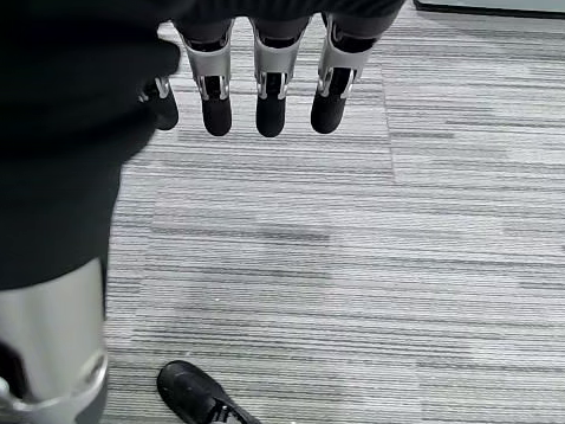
Input: Compute the norm of the vector from the point at (184, 145) to the point at (550, 185). Measure in millimetres.
Output: About 689 mm.
Input: Is the point at (550, 185) nearer the camera than the point at (504, 341) is? (yes/no)
Output: No.
Input: Camera-to-point at (128, 284) range in millimetres?
Output: About 612 mm.
Input: What's the distance from my viewpoint to the point at (362, 59) in millimetres?
Output: About 133 mm.
Input: Who is nearer to the camera, the point at (184, 145) or the point at (209, 109)?
Output: The point at (209, 109).
Input: Depth to the point at (322, 204), please. Measure in millimetres.
Output: About 698 mm.
Input: Could you tell me how far apart the point at (209, 109) and the point at (128, 284) really are in millimetres?
Output: About 518 mm.
Input: how far between the point at (362, 59) and the point at (322, 204)
Measure in millimetres.
Output: About 568 mm.
